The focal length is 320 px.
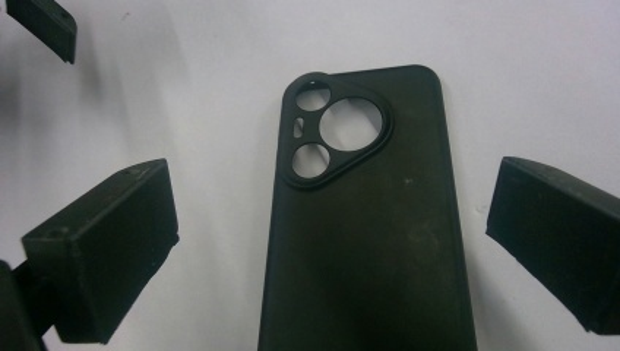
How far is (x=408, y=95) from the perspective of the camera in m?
0.147

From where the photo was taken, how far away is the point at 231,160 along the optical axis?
6.58 inches

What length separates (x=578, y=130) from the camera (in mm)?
134

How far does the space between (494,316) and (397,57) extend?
0.424ft

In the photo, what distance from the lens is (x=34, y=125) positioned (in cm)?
21.8

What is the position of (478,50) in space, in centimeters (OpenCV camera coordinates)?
(8.6, -6.4, 16.1)

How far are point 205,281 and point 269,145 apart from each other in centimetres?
7.2

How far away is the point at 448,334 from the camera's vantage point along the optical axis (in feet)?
0.349

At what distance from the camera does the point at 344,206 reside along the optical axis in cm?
13.2

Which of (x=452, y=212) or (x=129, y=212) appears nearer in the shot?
(x=129, y=212)

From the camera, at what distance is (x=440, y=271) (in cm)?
11.5

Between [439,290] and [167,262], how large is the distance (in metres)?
0.121

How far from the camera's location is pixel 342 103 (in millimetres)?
158

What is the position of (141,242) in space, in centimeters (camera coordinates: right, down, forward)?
(-3.7, 1.4, 6.9)

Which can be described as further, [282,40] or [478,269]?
[282,40]

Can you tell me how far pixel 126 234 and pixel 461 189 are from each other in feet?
0.408

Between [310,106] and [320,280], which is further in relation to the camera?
[310,106]

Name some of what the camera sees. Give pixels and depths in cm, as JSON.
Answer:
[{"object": "case", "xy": [366, 220], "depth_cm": 12.8}]
